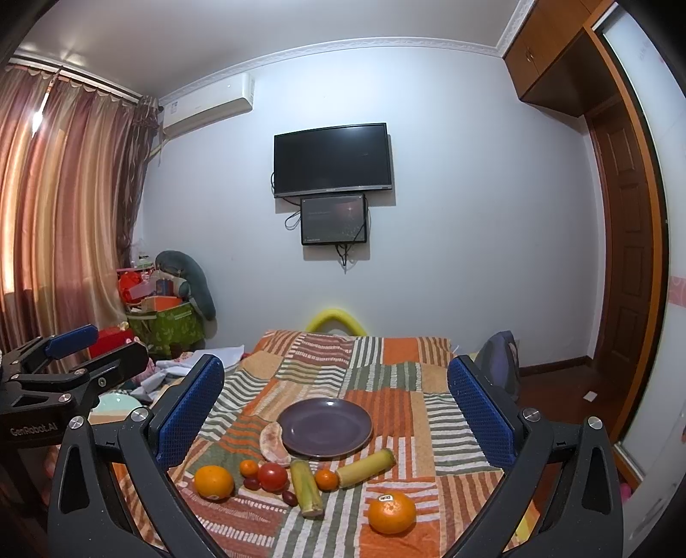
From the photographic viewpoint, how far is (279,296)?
68.07 inches

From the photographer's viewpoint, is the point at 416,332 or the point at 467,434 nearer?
the point at 467,434

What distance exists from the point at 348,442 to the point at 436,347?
0.476 m

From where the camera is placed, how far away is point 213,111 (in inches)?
60.72

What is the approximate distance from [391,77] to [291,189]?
3.548 ft

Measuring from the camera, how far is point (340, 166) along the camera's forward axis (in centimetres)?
147.4

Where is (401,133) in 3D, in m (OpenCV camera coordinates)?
(0.418, -0.957, 1.456)

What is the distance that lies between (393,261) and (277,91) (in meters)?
1.497

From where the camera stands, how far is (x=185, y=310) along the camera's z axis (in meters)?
1.648

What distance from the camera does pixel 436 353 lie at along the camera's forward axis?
0.767 m

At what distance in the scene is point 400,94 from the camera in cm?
141.2

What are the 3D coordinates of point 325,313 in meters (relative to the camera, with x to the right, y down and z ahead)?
(-0.060, 0.179, 1.662)

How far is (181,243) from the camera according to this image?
1.814 meters

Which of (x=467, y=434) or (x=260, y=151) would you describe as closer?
(x=467, y=434)

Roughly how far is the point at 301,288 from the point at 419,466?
141.1cm

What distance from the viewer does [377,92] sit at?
1.435m

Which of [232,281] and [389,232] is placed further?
[232,281]

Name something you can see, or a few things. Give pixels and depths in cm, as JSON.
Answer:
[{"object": "empty purple plate", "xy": [324, 426], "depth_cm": 49.6}, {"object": "backpack", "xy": [497, 360], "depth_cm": 130.8}]
